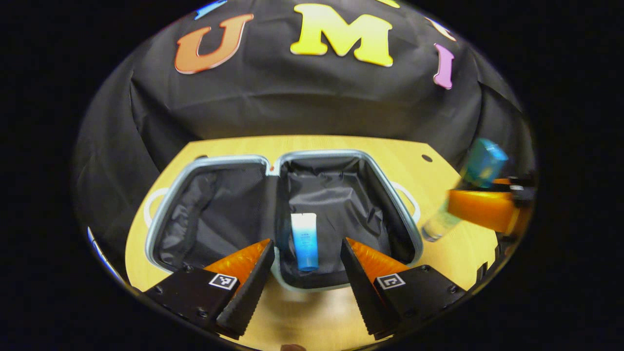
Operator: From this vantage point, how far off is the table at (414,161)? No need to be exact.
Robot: approximately 18 inches
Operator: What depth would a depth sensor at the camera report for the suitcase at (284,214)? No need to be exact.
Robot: approximately 10 inches
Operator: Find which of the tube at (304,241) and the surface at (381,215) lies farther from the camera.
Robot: the surface at (381,215)
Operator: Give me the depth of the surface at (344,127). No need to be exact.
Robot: approximately 20 inches
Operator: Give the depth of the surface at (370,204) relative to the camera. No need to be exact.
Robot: approximately 12 inches
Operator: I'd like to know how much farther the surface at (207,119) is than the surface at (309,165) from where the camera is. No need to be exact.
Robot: approximately 3 inches
